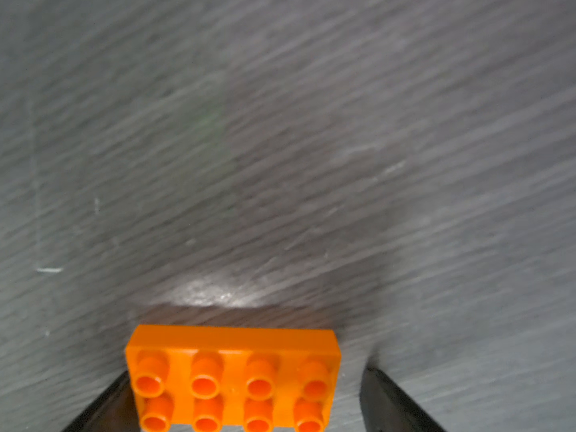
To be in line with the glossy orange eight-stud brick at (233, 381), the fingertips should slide 1 centimeter to the left.
